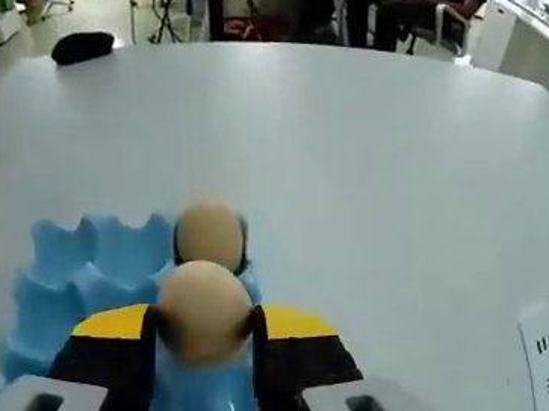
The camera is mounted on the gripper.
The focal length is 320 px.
What distance is the point at x=392, y=292 from the camera at?
About 8.8 in.
Can you tell me which is farther away, the point at x=210, y=130 or the point at x=347, y=313?
The point at x=210, y=130.
Give me the depth of the point at x=174, y=316.
About 4.1 in.
distance camera the point at x=253, y=171
About 10.9 in.
What's the depth to the point at x=15, y=340?
About 4.9 in.
